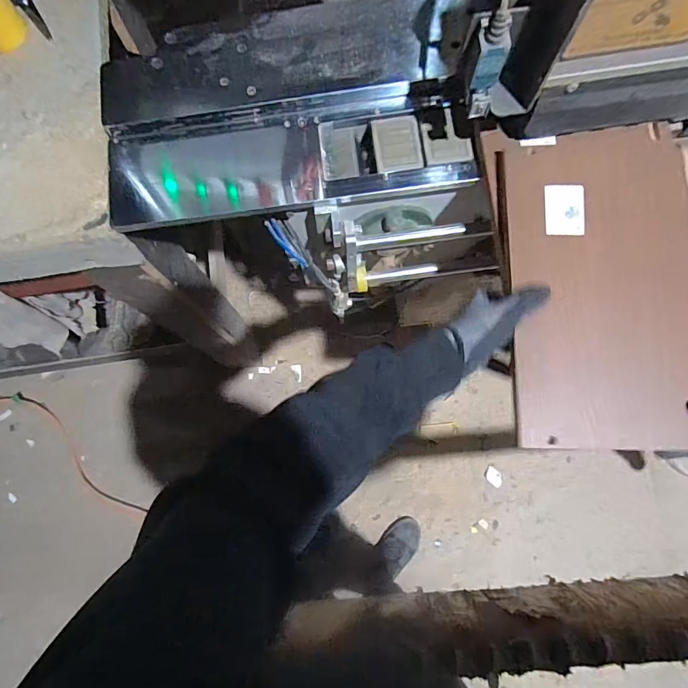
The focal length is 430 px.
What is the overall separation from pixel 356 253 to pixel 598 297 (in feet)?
0.96

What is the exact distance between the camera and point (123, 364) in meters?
1.46

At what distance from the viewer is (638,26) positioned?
0.41 m

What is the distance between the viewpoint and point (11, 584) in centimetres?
132.2

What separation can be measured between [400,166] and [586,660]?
1.997 ft

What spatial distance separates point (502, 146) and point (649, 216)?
17.9 cm

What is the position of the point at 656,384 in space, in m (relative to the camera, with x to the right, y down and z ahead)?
(0.325, 0.045, 0.466)

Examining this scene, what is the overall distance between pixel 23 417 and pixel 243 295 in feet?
2.88

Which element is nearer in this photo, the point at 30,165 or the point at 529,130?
the point at 529,130

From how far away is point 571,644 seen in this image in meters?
0.46

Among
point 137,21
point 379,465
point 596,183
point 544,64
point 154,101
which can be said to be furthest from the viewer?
point 379,465

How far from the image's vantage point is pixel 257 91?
22.67 inches

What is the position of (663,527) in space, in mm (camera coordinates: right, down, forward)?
(926, 539, 1270)

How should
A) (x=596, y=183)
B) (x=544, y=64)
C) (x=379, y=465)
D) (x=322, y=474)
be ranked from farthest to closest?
(x=379, y=465), (x=596, y=183), (x=544, y=64), (x=322, y=474)

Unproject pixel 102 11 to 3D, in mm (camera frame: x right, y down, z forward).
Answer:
(-359, -490, 647)

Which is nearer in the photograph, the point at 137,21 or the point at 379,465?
the point at 137,21

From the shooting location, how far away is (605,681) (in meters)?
1.26

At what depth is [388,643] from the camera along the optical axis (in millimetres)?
447

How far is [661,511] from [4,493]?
6.830 ft

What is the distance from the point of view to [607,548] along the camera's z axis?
4.216ft

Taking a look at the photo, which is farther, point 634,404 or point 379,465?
point 379,465

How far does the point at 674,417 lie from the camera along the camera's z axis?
45.7cm

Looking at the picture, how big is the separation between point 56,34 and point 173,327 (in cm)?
57.4
